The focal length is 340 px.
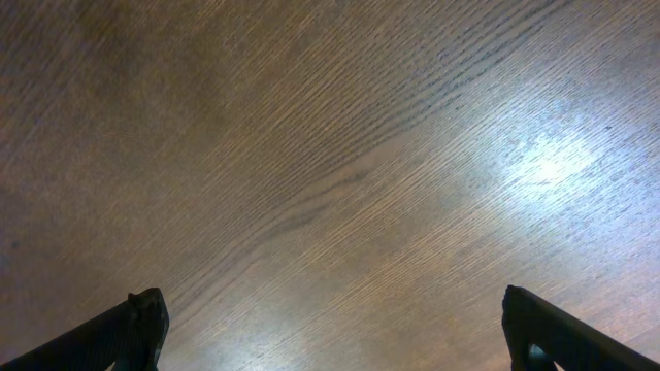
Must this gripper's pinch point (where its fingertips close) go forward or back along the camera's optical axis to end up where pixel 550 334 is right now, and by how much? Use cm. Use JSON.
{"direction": "back", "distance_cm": 2.4}

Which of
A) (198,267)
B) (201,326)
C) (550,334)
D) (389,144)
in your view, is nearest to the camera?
(550,334)

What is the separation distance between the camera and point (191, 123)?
213 millimetres

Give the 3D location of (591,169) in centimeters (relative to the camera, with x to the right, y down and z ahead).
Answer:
(18.3, -1.0, 22.9)

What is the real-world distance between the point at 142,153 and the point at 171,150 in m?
0.019

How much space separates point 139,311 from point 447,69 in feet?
0.643

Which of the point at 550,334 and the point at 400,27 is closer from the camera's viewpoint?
the point at 550,334

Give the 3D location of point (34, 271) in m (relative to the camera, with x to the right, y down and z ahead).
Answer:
(-0.229, 0.069, 0.260)

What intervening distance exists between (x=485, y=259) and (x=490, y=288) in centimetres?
3.0

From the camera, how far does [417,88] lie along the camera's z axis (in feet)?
0.675

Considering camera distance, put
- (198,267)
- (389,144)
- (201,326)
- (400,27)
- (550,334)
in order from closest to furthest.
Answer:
(550,334)
(400,27)
(389,144)
(198,267)
(201,326)

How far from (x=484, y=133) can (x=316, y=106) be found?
111 mm

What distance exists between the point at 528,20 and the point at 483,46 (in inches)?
1.09

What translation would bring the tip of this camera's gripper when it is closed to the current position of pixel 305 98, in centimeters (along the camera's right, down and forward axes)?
(-1.3, -8.8, 11.3)

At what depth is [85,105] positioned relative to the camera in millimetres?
208

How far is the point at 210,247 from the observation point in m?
0.252

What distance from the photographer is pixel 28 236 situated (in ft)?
0.810

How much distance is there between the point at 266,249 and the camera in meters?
0.253

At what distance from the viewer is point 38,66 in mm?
198

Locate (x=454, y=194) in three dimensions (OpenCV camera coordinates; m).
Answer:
(0.090, 0.007, 0.236)

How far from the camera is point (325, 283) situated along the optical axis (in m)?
0.267

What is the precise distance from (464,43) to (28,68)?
260 millimetres

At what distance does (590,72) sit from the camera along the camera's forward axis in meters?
0.203

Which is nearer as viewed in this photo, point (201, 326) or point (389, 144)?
point (389, 144)

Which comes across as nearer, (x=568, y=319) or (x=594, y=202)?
(x=568, y=319)

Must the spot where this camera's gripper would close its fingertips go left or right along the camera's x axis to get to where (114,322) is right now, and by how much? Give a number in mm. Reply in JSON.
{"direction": "left", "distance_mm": 49}

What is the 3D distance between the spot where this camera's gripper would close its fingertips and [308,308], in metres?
0.196
